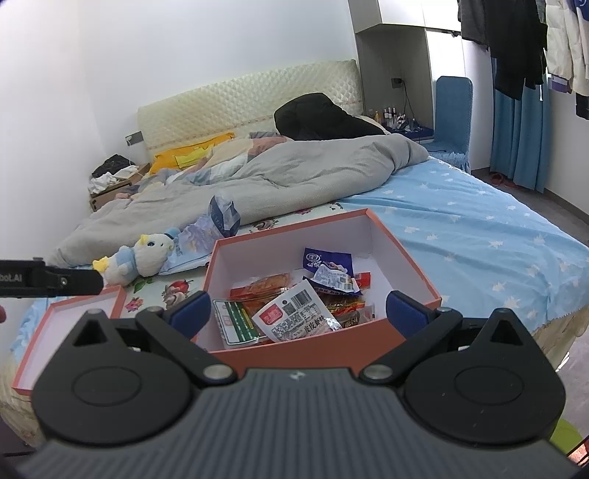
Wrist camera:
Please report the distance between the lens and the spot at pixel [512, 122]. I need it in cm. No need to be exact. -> 165 centimeters
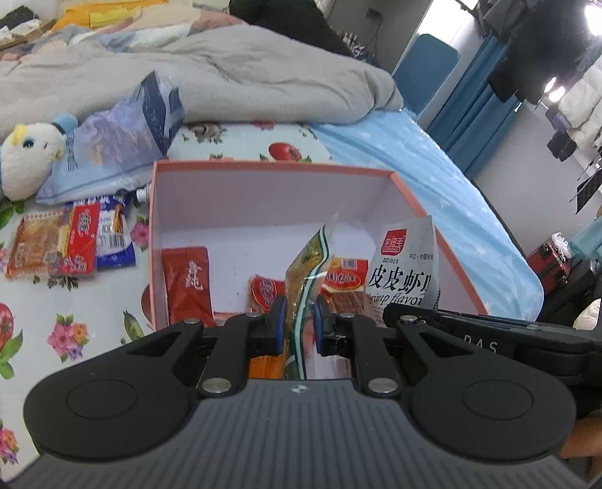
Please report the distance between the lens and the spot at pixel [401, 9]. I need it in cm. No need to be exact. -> 139 centimeters
